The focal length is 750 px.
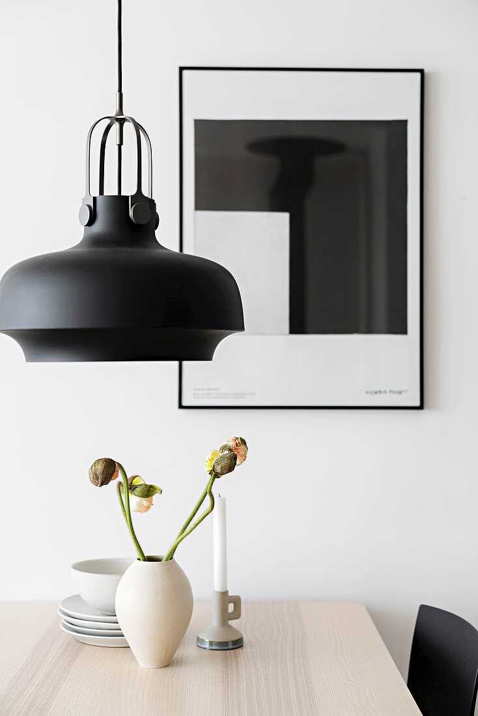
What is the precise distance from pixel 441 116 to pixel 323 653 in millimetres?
1291

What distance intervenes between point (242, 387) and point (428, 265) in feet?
1.82

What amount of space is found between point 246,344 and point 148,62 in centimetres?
74

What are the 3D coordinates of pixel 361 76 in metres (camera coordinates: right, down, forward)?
(0.30, -0.69, 1.84)

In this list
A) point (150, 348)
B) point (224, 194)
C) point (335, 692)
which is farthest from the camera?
point (224, 194)

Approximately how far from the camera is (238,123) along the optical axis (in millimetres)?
1843

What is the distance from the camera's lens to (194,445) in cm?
186

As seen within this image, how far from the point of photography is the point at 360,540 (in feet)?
6.12

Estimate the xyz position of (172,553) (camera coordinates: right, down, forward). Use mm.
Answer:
(-130, 380, 1449)

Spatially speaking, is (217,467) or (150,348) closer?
(150,348)

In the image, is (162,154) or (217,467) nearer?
(217,467)

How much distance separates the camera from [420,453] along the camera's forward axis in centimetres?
187

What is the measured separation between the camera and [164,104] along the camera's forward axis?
1.85 metres

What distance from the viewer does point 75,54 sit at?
6.07ft

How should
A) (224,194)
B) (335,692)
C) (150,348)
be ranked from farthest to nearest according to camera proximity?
(224,194)
(335,692)
(150,348)

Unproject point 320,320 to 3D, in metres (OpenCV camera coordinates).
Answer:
(0.20, -0.09, 1.85)

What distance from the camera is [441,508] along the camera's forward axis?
187 cm

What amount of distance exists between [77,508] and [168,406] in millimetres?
337

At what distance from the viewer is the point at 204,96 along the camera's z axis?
1.83 metres

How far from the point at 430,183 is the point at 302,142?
0.33 m

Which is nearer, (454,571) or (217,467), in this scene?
(217,467)

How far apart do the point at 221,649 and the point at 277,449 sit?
53 centimetres

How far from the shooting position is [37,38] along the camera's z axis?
1846mm
